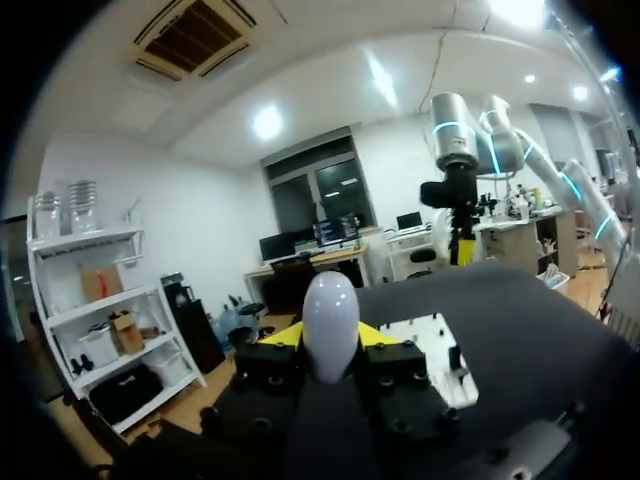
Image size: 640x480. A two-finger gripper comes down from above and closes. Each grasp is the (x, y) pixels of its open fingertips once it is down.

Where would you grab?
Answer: [[448, 382], [473, 380]]

